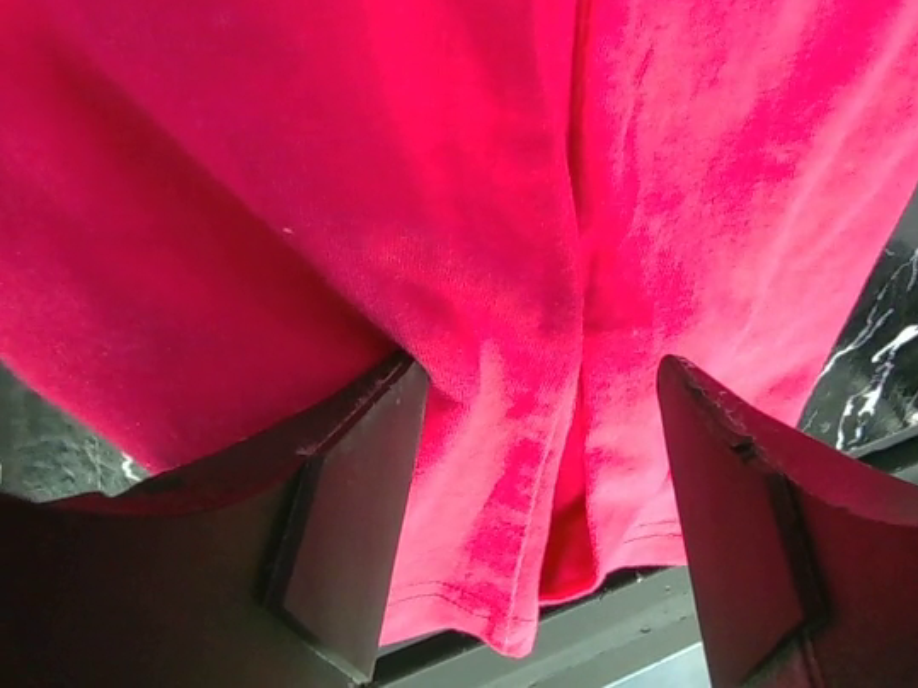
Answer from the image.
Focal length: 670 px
**fingers to the fabric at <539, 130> how far
a) 21.6 centimeters
b) 5.8 centimeters
c) 11.2 centimeters
d) 41.8 centimeters**
b) 5.8 centimeters

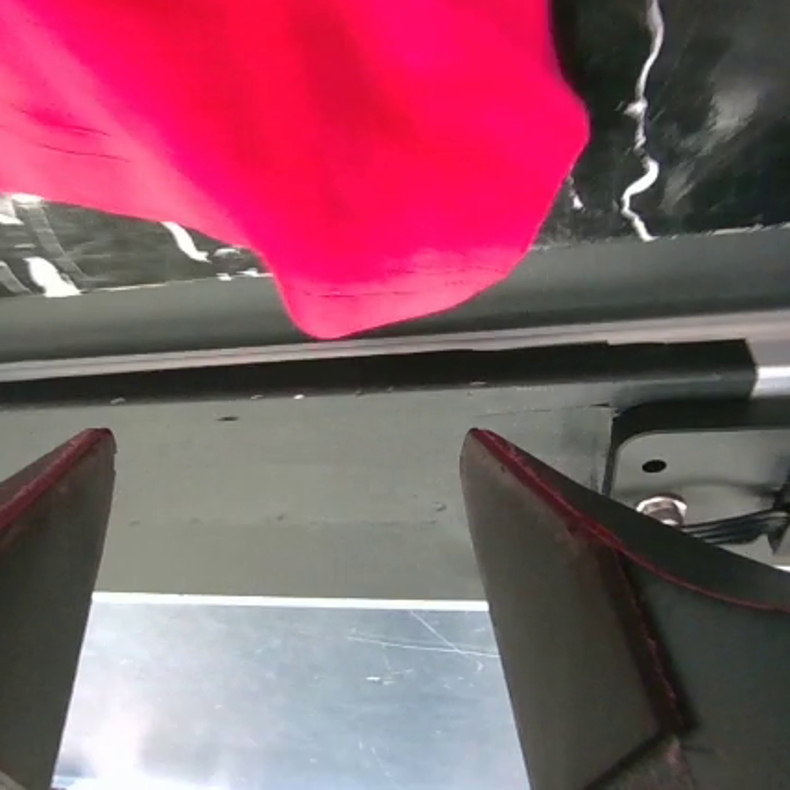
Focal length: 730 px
**fingers to the fabric at <322, 87> how far
a) 1.5 centimeters
b) 3.3 centimeters
c) 15.5 centimeters
d) 7.1 centimeters**
d) 7.1 centimeters

